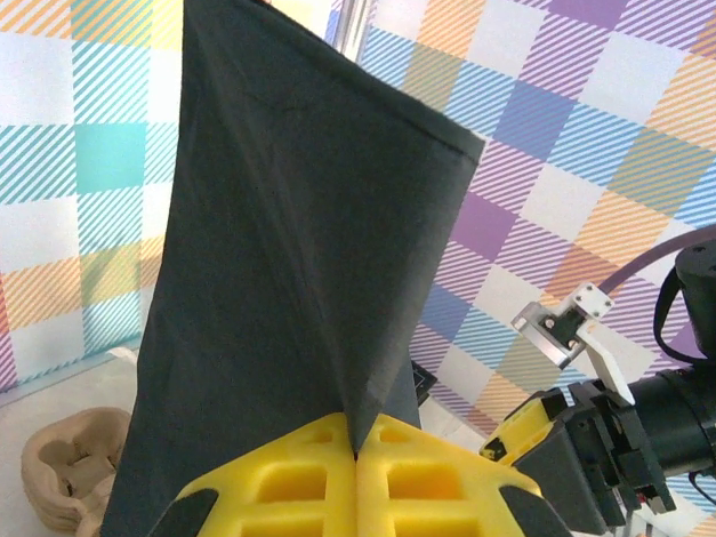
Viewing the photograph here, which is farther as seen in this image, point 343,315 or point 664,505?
point 664,505

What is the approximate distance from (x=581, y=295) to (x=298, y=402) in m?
0.239

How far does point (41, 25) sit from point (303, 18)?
1.198 feet

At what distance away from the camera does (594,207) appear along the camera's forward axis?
63.0cm

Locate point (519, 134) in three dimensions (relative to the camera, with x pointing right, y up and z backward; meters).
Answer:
(0.237, 0.197, -0.660)

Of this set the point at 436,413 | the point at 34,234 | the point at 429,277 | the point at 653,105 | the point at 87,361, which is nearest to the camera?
the point at 429,277

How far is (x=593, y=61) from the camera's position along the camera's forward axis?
582mm

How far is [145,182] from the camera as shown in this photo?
1.986 ft

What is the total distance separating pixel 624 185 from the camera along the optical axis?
1.974 ft

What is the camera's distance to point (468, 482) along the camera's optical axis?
0.064m

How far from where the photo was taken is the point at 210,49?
0.080 m

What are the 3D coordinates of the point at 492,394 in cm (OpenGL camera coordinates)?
(24.0, -22.5, -79.9)

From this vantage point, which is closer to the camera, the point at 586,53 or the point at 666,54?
the point at 666,54

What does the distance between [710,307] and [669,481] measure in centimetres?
59.0

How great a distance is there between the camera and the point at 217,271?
0.102 meters

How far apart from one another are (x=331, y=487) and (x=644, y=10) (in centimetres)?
68.2

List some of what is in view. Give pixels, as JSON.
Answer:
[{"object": "black folded paper sheet", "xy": [303, 247]}]

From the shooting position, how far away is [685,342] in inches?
22.49
